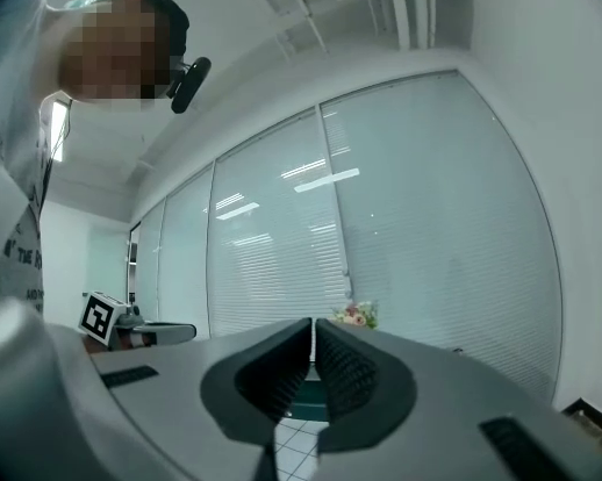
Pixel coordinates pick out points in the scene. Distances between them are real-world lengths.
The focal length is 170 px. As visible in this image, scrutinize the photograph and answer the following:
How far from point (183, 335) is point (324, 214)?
82.1 centimetres

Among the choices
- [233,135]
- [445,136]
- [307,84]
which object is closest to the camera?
[445,136]

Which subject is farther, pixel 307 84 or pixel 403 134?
pixel 307 84

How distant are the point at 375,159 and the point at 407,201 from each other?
0.295 metres

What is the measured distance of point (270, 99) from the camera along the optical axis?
1366 millimetres

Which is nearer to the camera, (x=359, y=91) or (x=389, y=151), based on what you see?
(x=389, y=151)

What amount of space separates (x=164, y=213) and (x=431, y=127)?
2.793 m

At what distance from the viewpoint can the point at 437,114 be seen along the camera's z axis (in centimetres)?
69.6

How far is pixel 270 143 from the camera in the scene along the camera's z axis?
1.254 metres

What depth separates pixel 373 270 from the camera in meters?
0.773

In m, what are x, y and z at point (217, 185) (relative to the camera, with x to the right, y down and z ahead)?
(-0.748, -0.485, 1.461)

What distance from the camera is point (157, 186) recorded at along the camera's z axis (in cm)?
229.1

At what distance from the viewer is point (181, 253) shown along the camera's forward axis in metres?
1.557

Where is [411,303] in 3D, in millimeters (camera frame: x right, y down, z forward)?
(483, 286, 666)

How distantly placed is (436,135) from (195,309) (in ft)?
6.822

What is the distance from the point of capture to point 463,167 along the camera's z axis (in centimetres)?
61.7

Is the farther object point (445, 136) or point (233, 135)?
point (233, 135)

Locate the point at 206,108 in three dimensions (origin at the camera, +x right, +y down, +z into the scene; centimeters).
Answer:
(-139.8, -186.2, 199.9)

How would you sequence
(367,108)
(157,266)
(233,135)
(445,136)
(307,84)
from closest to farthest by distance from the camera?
(445,136)
(367,108)
(307,84)
(233,135)
(157,266)

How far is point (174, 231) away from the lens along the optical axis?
5.603 feet

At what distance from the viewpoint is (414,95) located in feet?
2.538

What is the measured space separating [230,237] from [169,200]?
1450mm

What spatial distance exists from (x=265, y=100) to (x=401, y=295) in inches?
75.37
